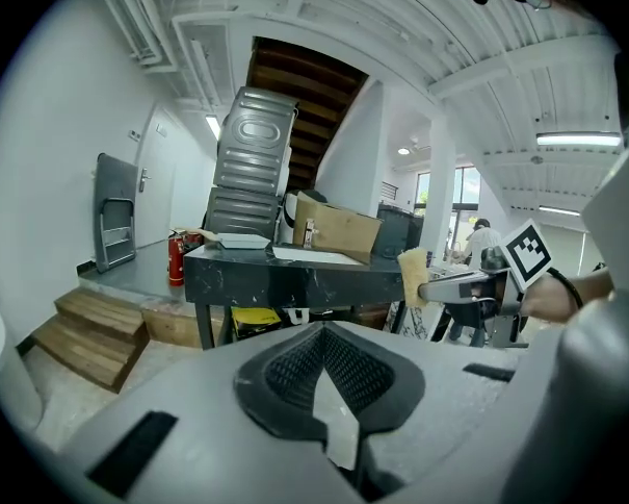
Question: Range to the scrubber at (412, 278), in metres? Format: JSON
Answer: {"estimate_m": 0.22}

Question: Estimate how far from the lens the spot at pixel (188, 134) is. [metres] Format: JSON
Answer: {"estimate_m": 2.19}

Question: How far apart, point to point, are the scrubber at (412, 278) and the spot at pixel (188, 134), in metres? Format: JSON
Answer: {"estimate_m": 4.07}

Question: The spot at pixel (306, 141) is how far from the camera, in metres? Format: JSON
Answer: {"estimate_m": 2.04}

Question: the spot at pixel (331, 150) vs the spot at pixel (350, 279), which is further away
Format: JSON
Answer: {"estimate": "spot at pixel (331, 150)"}

